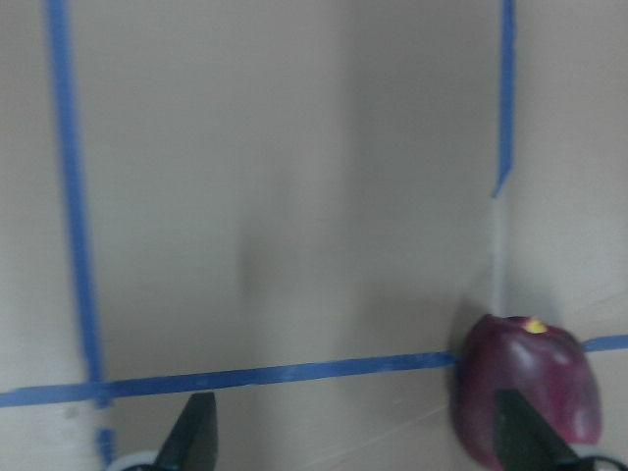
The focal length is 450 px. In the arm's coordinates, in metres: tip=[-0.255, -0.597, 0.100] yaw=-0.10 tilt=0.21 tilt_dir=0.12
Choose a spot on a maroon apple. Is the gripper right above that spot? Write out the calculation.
Maroon apple: pixel (522, 353)
Spot straight below the gripper: (303, 325)
Offset right in the picture ≈ 0.117 m
Offset up in the picture ≈ -0.015 m
Picture right, in the arm's axes = (cos(yaw), sin(yaw)) = (cos(-0.10), sin(-0.10)) = (0.995, -0.100)
Picture up, in the arm's axes = (-sin(yaw), cos(yaw)) = (0.100, 0.995)
Move = offset right × picture right + offset up × picture up = 0.117 × (0.995, -0.100) + (-0.015) × (0.100, 0.995) = (0.115, -0.027) m
New position = tip + move = (-0.255, -0.597) + (0.115, -0.027) = (-0.140, -0.624) m
Length of the move = √(0.115² + (-0.027)²) = 0.118 m
Lined up (within 0.02 m)? 0.118 ≥ 0.02, so no
